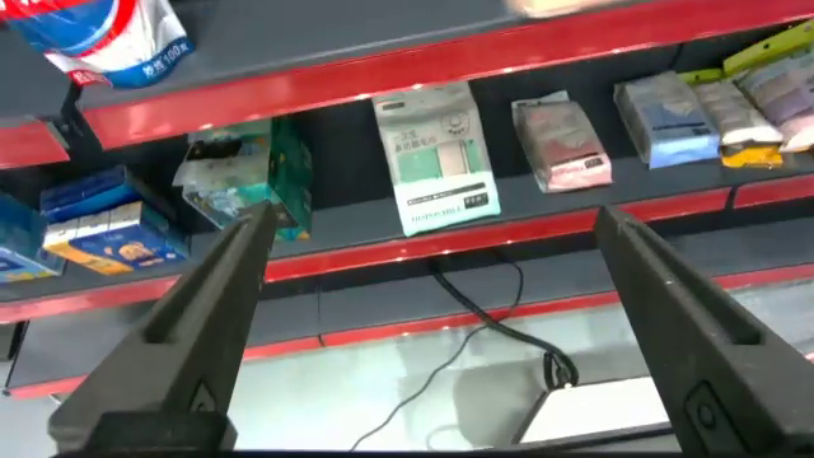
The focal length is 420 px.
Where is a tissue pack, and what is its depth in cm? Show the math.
Location: (670, 129)
Opposite edges: (648, 78), (686, 162)
Apparent size = √((686 − 648)² + (162 − 78)²) = 92 px
Actual size ≈ 17.3 cm
Depth = focal length × actual size ÷ apparent size = 420 × 17.3 ÷ 92 = 79.0 cm
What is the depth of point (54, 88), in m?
0.404
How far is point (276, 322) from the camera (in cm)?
103.2
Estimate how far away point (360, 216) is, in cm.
75.7
